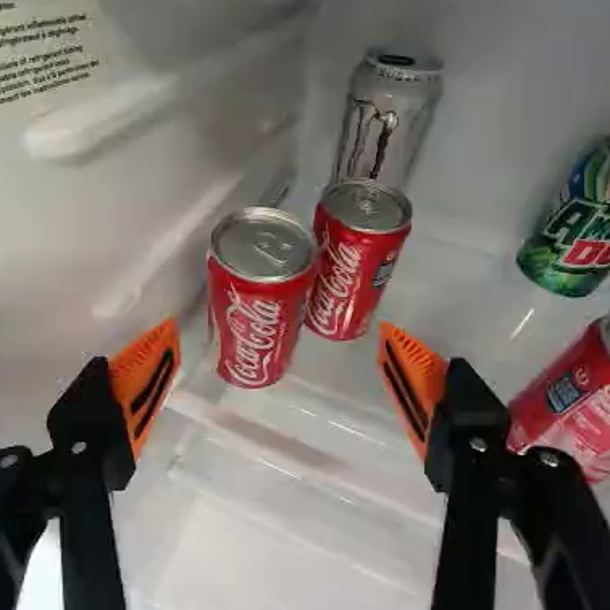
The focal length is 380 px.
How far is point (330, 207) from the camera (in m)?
0.230
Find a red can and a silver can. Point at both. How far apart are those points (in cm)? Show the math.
Red can: at (259, 313), depth: about 19.1 cm
Silver can: at (388, 128), depth: about 27.0 cm
Difference across the image: about 14.9 cm
Depth difference = 27.0 - 19.1 = 7.9 cm
Distance = sqrt(difference across the image^2 + depth difference^2) = sqrt(14.9^2 + 7.9^2) = 16.9 cm
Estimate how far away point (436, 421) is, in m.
0.125
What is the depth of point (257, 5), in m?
0.225
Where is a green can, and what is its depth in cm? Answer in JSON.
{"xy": [602, 220], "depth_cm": 27.8}
